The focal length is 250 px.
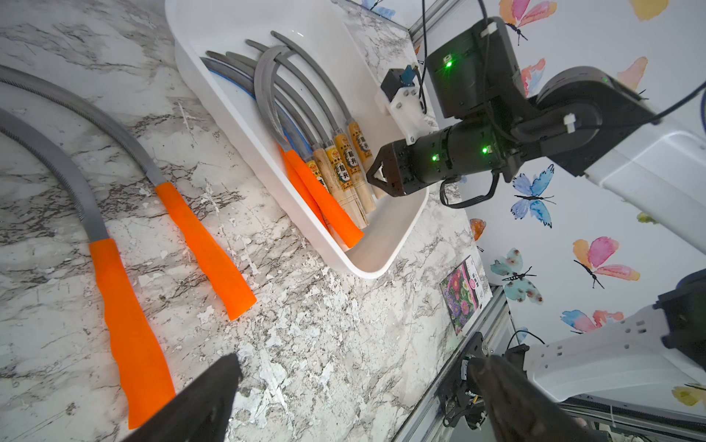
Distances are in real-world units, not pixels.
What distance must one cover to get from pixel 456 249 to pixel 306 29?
52.6 cm

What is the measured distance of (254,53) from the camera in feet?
1.131

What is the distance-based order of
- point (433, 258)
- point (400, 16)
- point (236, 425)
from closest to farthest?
point (236, 425)
point (433, 258)
point (400, 16)

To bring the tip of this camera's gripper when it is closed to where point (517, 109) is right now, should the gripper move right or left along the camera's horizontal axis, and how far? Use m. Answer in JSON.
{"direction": "right", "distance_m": 0.129}

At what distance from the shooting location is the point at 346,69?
40.5cm

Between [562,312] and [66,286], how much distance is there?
3.054 feet

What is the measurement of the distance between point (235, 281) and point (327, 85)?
31.9 centimetres

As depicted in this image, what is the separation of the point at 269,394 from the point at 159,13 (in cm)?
42.2

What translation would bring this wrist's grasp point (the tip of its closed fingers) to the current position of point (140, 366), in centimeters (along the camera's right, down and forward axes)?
(-17.8, 5.8, 10.8)

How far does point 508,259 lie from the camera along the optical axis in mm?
718

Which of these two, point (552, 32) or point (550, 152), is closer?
point (550, 152)

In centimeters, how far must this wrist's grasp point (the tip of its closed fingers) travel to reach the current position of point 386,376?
34.7

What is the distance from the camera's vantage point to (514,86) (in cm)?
19.6

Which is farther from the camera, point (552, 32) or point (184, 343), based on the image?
point (552, 32)

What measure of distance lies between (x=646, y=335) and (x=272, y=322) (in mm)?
427

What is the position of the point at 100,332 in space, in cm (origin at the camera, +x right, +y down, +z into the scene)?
(-21.2, 8.3, 20.4)

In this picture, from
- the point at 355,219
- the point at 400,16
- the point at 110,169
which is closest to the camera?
the point at 110,169

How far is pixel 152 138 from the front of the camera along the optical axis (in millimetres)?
254

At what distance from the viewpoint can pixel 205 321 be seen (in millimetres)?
253

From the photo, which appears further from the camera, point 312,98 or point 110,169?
point 312,98

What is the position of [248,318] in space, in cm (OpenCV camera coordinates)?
(-12.1, 9.9, 27.9)

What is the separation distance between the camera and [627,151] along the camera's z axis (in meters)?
0.177

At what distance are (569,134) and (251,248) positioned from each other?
31.4 centimetres

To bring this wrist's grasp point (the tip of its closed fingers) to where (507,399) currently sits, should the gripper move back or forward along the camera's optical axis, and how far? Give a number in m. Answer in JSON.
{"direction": "back", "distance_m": 0.022}

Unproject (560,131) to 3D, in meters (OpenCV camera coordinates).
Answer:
(0.147, -0.063, 0.177)

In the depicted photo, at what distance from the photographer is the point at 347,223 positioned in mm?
326

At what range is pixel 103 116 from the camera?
0.752 ft
